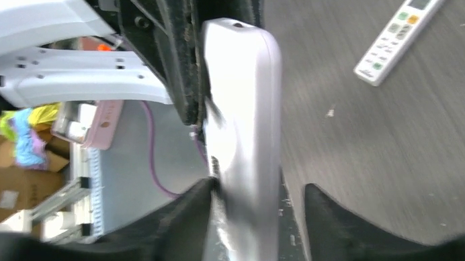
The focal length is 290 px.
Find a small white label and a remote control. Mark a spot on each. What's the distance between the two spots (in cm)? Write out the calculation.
Small white label: at (9, 196), depth ≈ 205.3 cm
Remote control: at (408, 21), depth ≈ 36.4 cm
Difference in the image plane ≈ 205.4 cm
Depth difference = 205.3 − 36.4 = 168.9 cm
Straight-line distance = √(difference in the image plane² + depth difference²) = √(205.4² + 168.9²) = 265.9 cm
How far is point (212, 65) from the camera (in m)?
0.110
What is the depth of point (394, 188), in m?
0.356
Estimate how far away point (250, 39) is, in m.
0.096
